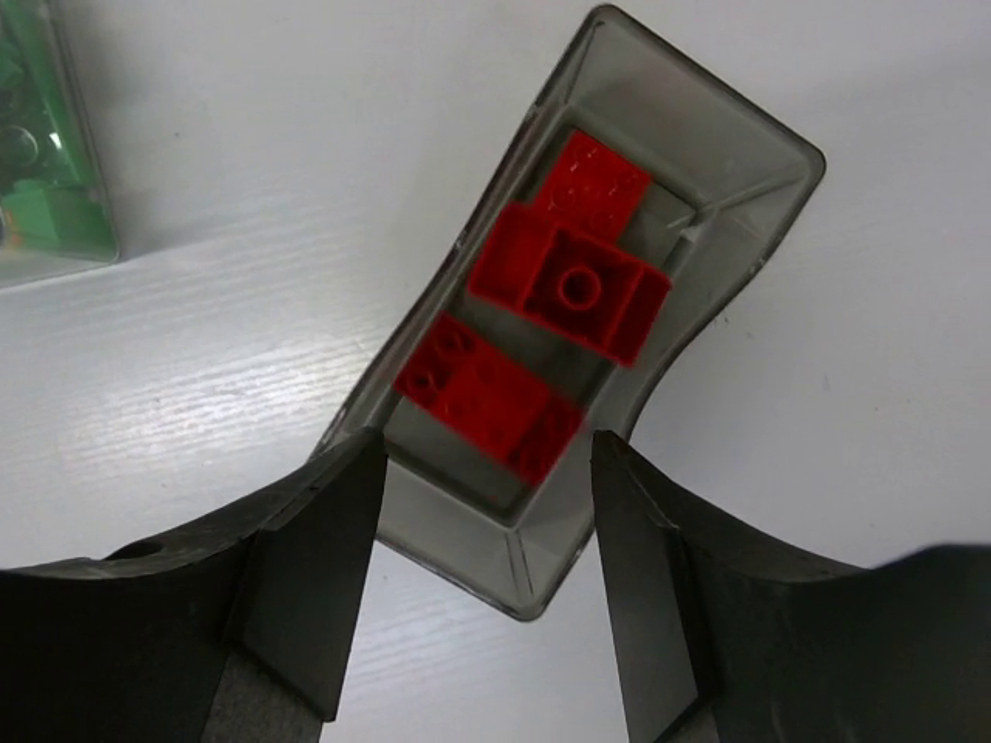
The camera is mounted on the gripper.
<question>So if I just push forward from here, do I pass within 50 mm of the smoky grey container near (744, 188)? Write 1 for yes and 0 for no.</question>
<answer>0</answer>
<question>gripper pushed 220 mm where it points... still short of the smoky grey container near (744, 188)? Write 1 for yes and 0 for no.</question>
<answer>0</answer>
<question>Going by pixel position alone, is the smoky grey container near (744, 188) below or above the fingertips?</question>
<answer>above</answer>
